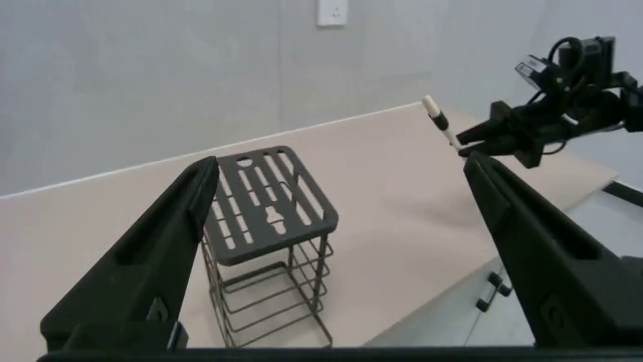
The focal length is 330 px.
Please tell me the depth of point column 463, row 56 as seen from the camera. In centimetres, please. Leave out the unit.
124.6

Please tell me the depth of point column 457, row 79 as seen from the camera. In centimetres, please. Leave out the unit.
129.4

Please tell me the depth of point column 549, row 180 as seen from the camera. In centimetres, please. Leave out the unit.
81.0

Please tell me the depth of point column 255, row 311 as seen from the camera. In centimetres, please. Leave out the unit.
43.9

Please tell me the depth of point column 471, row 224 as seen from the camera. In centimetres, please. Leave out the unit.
63.1

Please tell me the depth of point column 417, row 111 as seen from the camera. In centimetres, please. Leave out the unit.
115.2

